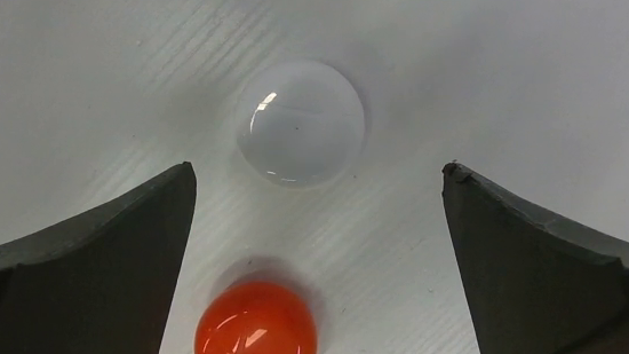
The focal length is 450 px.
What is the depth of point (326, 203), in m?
0.185
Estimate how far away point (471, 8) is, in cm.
17.6
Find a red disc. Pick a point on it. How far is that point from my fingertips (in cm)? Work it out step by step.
Where the fingertips would meet: at (318, 172), depth: about 14.9 cm
Red disc: at (256, 332), depth: about 17.1 cm
Ahead = object depth - fingertip depth = 17.1 - 14.9 = 2.2 cm
Right of the fingertips: about -2.4 cm
Down from the fingertips: about 6.4 cm
Distance = sqrt(ahead^2 + right^2 + down^2) = sqrt(2.2^2 + (-2.4)^2 + 6.4^2) = 7.2 cm
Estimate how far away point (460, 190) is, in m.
0.131
